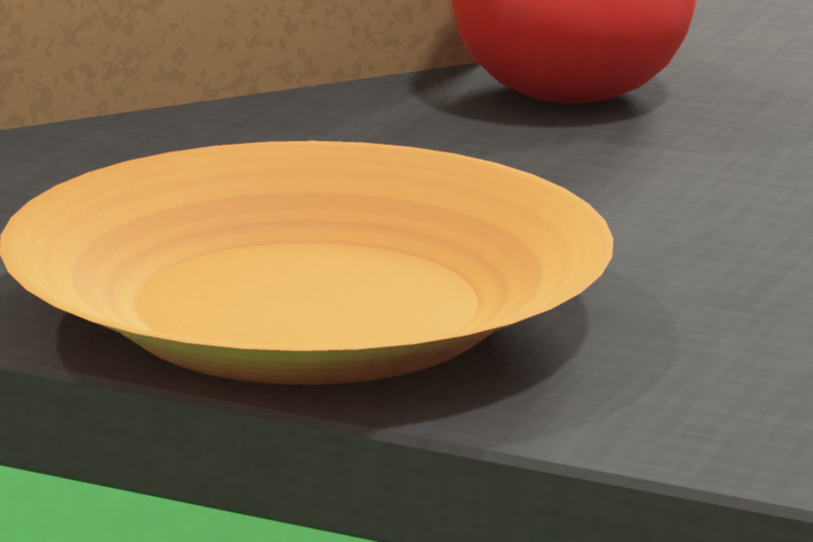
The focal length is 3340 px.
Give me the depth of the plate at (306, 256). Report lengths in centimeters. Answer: 91.2 cm
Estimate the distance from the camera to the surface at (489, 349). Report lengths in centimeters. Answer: 86.0 cm
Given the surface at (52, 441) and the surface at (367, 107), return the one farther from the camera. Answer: the surface at (367, 107)
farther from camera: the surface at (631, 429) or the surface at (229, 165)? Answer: the surface at (229, 165)
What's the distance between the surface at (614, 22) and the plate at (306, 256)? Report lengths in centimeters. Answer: 15.7 cm
